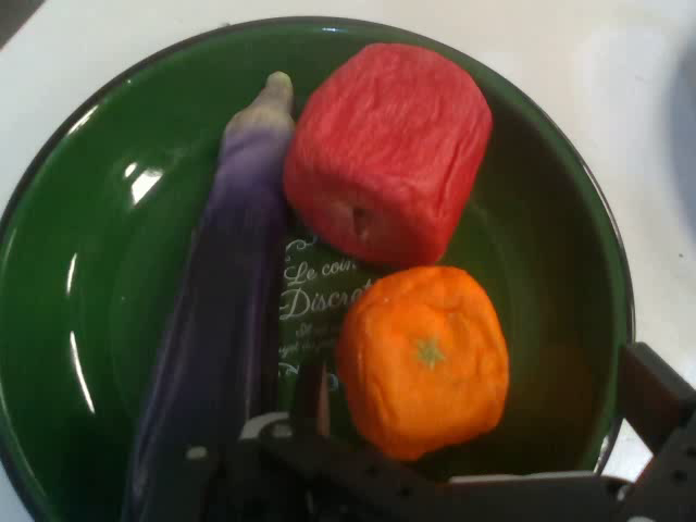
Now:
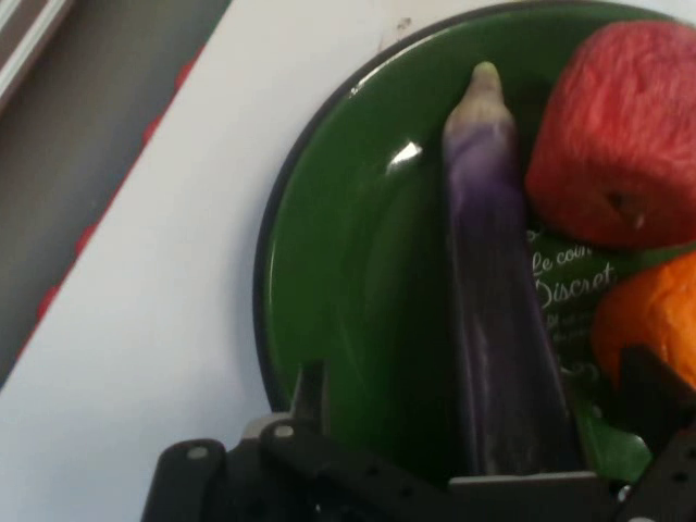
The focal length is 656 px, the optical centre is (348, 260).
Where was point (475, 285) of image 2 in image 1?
[203, 279]
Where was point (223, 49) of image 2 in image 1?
[39, 30]
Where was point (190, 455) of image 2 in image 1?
on the gripper
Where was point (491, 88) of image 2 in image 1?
[279, 96]
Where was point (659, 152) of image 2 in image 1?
[374, 167]
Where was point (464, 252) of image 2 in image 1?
[204, 247]
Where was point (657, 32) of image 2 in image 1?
[407, 55]
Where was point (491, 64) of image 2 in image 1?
[285, 75]
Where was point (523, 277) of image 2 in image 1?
[253, 278]
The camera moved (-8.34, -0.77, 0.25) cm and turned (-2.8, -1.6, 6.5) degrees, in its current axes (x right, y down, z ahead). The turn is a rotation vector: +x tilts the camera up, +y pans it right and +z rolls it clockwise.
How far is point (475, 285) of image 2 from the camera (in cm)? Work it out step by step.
In image 1: (203, 279)
Lens distortion: small
Corrected for the turn = (203, 279) rotated by (2.8, 1.6, -6.5) degrees = (223, 262)
Parallax in x = 223 − 475 = -252 px
Pixels from centre = 223 − 348 = -125 px
Depth = (focal length × move right − pixels from centre × move ahead) / parallax = (656 × (-8.34) − (-125) × 0.25) / (-252) = (-5471.04 − (-31.25)) / (-252) = -5439.79 / (-252) = 21.6 cm
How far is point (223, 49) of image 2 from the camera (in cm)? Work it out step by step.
In image 1: (39, 30)
Lens distortion: small
Corrected for the turn = (39, 30) rotated by (2.8, 1.6, -6.5) degrees = (30, 33)
Parallax in x = 30 − 223 = -193 px
Pixels from centre = 30 − 348 = -318 px
Depth = (focal length × move right − pixels from centre × move ahead) / parallax = (656 × (-8.34) − (-318) × 0.25) / (-193) = (-5471.04 − (-79.5)) / (-193) = -5391.54 / (-193) = 27.9 cm
